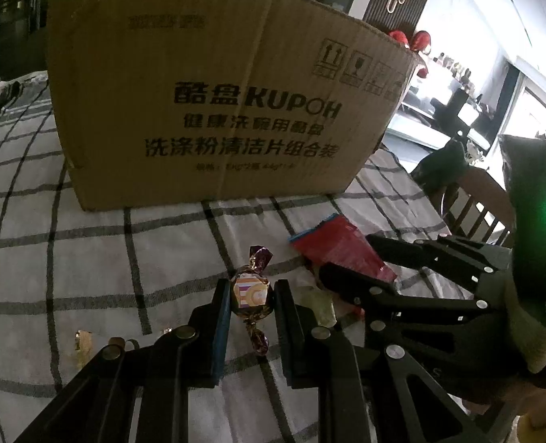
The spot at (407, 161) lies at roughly 2379 millimeters from the camera.
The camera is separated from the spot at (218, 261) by 152 millimeters.
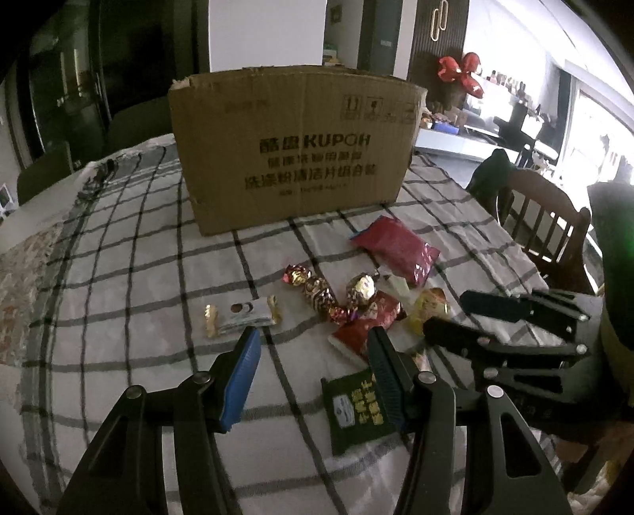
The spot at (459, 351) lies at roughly 113 millimeters from the camera.
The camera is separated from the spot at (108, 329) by 153 millimeters.
